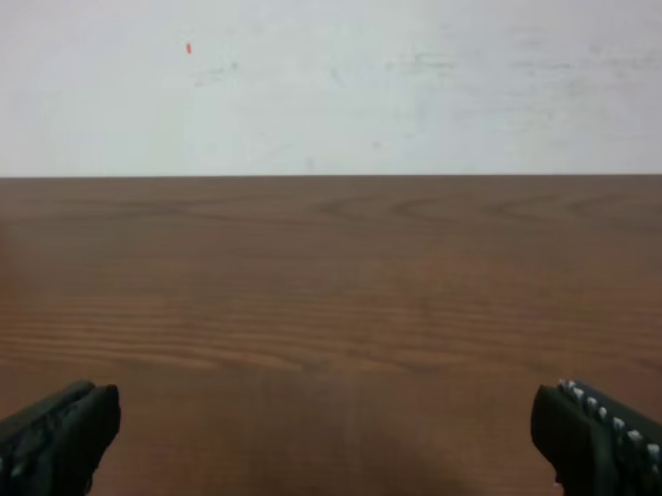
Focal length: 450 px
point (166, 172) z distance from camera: 62.9 cm.
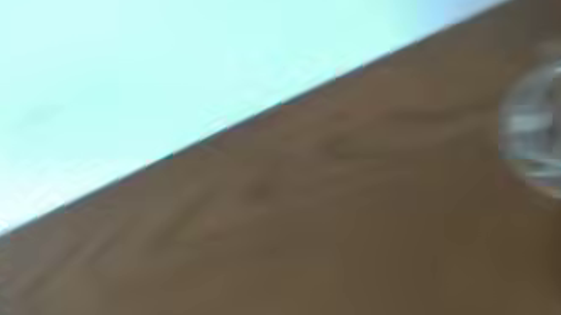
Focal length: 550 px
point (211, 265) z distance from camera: 56.3 cm.
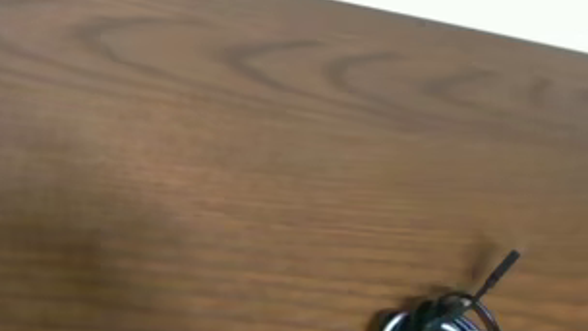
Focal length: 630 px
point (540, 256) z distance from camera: 50.8 cm.
